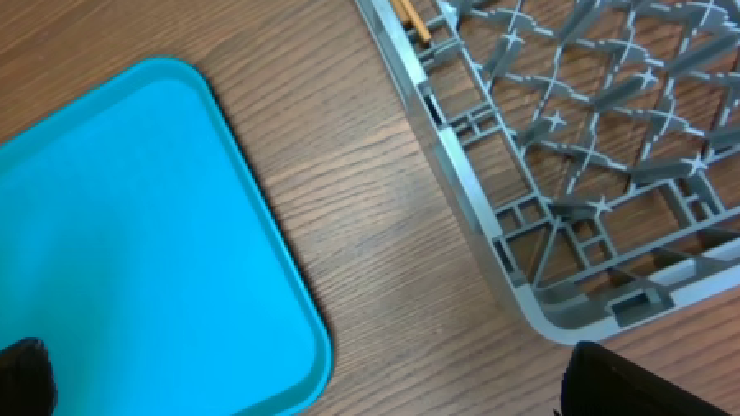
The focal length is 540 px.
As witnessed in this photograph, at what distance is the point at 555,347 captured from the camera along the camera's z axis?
0.402 meters

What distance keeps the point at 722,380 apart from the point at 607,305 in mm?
144

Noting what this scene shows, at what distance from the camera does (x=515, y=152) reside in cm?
39.0

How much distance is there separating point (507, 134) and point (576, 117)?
49 mm

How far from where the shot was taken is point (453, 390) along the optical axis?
1.344ft

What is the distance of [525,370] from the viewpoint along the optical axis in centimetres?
40.5

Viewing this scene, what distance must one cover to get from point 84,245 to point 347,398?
0.252 meters

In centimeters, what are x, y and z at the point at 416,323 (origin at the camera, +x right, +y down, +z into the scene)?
(3.3, 8.5, 41.1)

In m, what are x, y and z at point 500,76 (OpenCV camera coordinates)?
(0.092, -0.095, 0.391)

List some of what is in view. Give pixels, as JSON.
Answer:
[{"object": "grey dish rack", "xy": [607, 78]}]

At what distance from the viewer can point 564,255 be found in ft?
1.293

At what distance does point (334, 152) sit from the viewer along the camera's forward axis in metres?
0.415

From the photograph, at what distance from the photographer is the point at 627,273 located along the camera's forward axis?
38.4 centimetres

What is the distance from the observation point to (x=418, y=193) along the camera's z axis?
410 mm

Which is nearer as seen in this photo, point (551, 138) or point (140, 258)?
point (551, 138)

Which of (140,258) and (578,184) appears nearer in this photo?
(578,184)

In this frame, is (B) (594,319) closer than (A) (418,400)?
Yes

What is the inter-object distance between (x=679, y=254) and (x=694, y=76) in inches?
4.73
